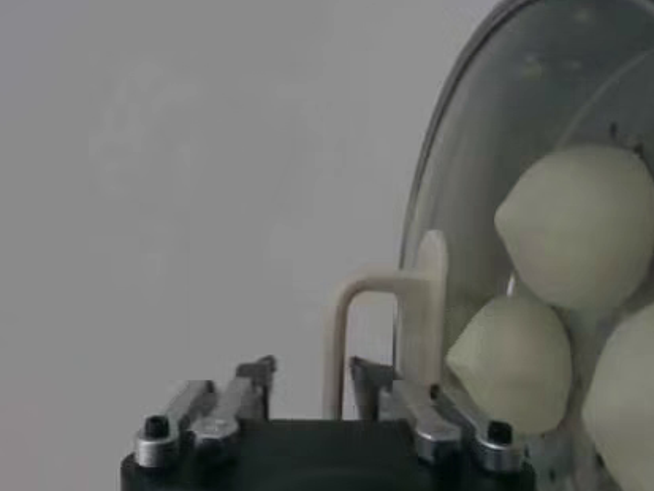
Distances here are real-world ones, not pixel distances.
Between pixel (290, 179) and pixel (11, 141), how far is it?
around 271 mm
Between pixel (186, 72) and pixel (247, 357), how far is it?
around 286 mm
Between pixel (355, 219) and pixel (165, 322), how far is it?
around 217 mm
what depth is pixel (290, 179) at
around 513 mm
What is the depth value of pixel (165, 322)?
around 517 mm
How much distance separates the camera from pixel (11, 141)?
around 479 mm
